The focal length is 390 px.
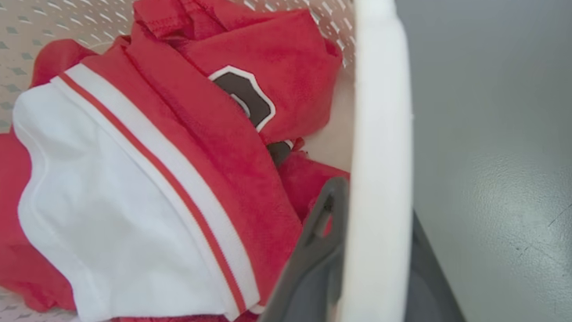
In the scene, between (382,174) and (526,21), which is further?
(526,21)

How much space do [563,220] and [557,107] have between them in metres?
0.063

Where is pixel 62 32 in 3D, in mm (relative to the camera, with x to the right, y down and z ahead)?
(-136, -80, 257)

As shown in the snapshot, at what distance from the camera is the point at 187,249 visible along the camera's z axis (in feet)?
0.550

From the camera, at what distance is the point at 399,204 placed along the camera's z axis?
67 millimetres

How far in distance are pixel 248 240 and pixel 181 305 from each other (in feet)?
0.129

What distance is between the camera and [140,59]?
19.1 centimetres

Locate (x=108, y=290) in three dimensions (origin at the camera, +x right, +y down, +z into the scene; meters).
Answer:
(-0.083, 0.061, 0.197)

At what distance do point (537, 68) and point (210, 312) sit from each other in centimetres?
21.1

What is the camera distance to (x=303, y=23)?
17.3 centimetres

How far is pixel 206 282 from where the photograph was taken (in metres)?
0.169

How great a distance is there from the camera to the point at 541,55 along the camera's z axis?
19.6cm

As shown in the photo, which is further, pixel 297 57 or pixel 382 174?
pixel 297 57

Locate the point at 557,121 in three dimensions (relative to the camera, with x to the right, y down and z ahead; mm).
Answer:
(150, -22, 191)

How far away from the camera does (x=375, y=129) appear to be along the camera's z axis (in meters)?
0.070

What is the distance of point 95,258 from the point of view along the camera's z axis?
7.71 inches

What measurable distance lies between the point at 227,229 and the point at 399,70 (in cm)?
11.7

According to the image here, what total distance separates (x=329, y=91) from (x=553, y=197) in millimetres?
136

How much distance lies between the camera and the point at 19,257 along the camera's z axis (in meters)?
0.219

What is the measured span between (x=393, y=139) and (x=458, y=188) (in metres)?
0.164
